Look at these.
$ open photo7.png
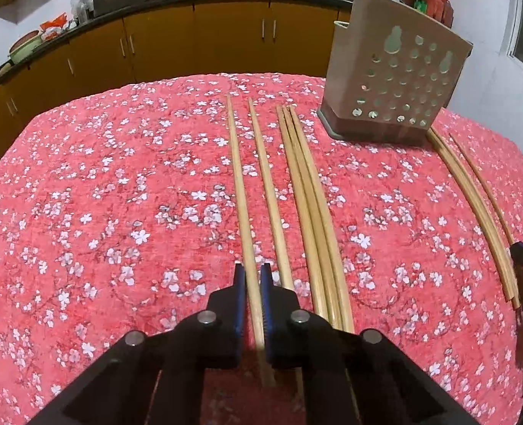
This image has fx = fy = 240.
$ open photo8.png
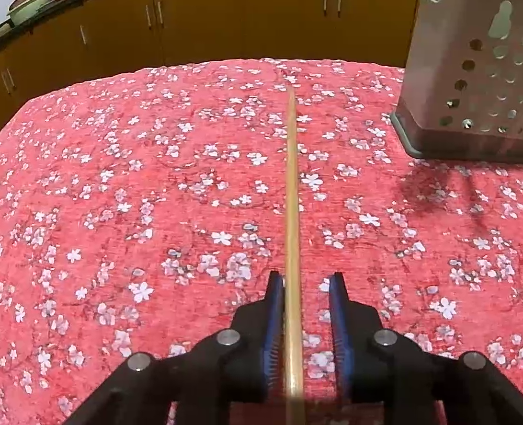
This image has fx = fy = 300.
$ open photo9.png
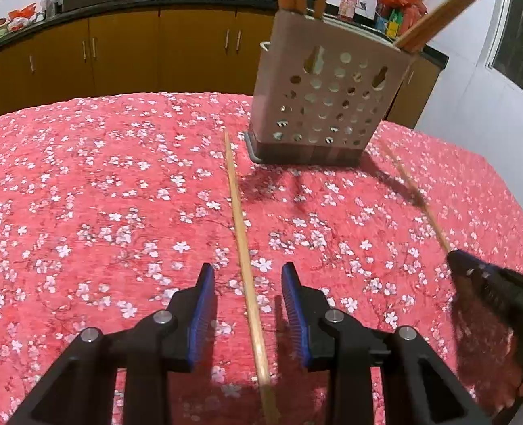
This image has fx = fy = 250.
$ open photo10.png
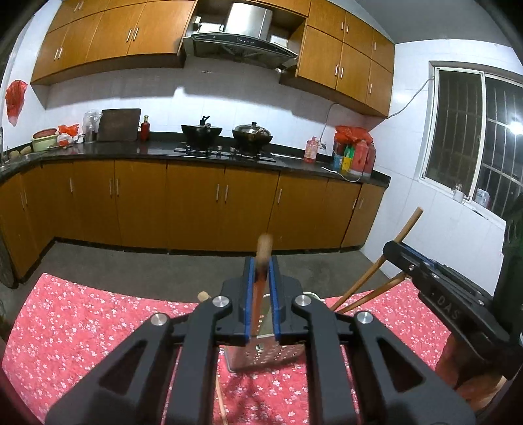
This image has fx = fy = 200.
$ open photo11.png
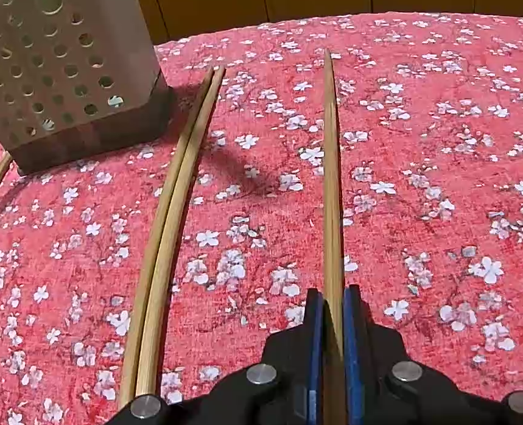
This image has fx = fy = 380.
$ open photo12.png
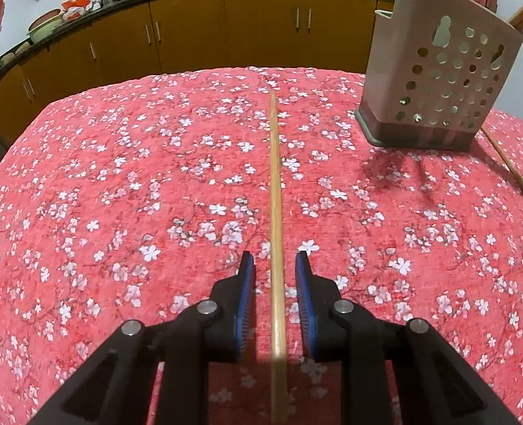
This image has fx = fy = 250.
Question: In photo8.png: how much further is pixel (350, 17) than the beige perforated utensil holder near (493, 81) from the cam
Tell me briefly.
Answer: I'd say 87.7 centimetres.

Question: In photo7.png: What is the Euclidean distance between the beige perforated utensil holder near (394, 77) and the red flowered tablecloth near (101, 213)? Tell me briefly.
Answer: My estimate is 26.0 centimetres.

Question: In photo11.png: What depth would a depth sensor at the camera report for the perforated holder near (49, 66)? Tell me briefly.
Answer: The camera is 17.8 centimetres from the perforated holder near (49, 66).

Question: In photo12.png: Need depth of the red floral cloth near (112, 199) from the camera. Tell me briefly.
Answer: Looks like 16.0 centimetres.

